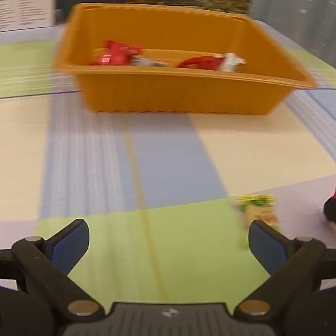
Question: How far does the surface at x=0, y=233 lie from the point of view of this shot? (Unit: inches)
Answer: It's 7.0 in away.

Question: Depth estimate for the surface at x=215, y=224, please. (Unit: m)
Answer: 0.214 m, roughly.

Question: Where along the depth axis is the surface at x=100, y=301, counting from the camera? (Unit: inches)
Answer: 6.3 in.

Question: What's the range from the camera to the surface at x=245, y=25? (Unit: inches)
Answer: 16.0 in from the camera.

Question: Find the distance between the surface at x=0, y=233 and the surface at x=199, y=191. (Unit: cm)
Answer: 15.6 cm or so.

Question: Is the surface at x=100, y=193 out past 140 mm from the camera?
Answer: yes

